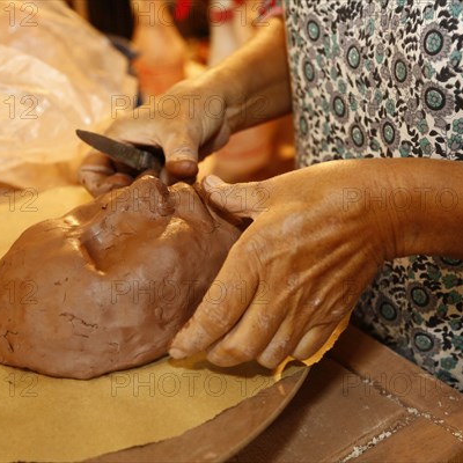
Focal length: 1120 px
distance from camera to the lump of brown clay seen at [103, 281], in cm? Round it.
The estimated depth of the lump of brown clay seen at [103, 281] from the camera is 74 cm.
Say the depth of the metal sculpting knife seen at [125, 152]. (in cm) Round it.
The metal sculpting knife seen at [125, 152] lies at roughly 87 cm from the camera.
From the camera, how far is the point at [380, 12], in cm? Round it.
Along the camera's viewing axis, the point at [380, 12] is 80 cm out.
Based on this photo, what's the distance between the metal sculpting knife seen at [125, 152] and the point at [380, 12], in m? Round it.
The actual distance between the metal sculpting knife seen at [125, 152] and the point at [380, 12] is close to 0.22 m.
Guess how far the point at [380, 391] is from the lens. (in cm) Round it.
The camera sees the point at [380, 391] at a depth of 80 cm.
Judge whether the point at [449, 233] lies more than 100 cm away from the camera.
Nope.
